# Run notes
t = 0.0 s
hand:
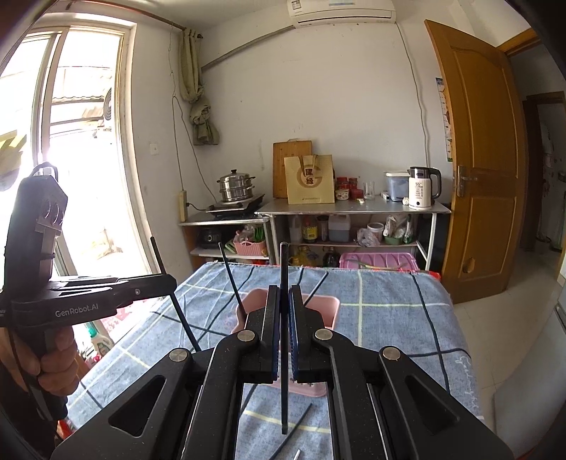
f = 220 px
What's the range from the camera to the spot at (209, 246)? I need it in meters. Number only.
1.65
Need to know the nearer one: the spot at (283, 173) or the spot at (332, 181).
spot at (332, 181)
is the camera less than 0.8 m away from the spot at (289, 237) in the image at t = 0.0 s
no
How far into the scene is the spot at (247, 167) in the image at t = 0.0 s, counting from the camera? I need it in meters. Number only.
1.74
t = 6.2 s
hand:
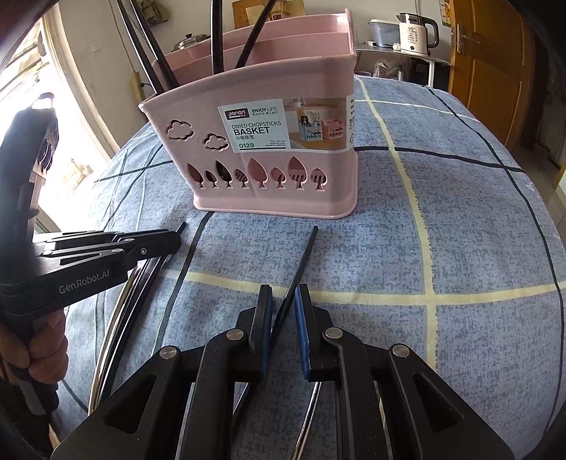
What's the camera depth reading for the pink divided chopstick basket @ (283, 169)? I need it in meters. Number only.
0.14
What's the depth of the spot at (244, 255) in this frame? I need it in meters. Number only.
0.15
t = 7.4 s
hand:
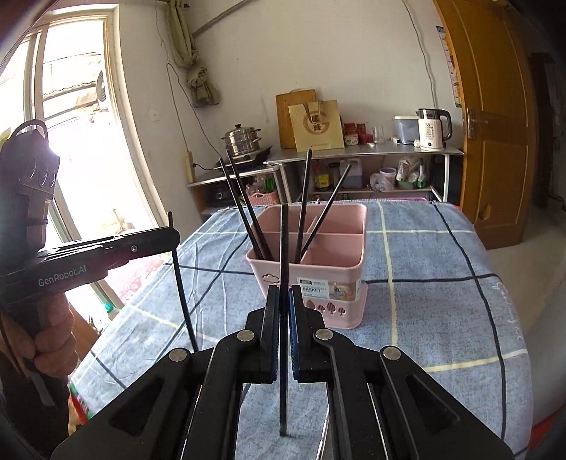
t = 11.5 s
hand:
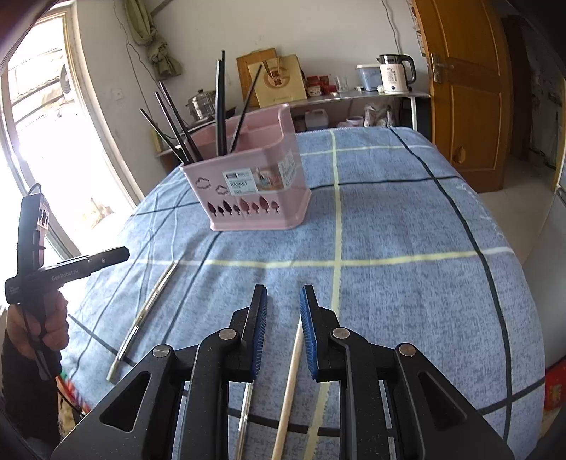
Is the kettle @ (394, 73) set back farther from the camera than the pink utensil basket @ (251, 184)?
yes
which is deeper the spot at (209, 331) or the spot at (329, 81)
spot at (329, 81)
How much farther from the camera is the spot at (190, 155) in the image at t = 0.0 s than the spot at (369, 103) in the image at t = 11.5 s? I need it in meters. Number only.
0.46
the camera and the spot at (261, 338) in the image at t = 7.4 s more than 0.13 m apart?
no
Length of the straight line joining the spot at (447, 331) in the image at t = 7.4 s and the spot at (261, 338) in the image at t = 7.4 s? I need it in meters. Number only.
0.28
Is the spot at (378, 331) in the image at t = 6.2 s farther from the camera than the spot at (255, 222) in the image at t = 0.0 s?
no
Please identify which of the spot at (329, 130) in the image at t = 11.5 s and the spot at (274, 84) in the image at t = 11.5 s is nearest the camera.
spot at (329, 130) in the image at t = 11.5 s
